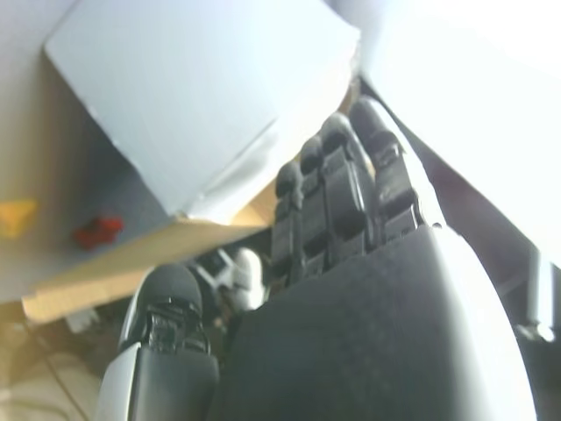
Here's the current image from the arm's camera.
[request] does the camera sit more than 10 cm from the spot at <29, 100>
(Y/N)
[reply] Y
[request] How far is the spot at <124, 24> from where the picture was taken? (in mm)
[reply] 183 mm
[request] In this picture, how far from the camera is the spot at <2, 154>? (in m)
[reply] 0.24 m
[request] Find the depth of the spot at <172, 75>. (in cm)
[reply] 17 cm
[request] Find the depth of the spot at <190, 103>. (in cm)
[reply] 17 cm
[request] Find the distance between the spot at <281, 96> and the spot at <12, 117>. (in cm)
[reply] 22 cm
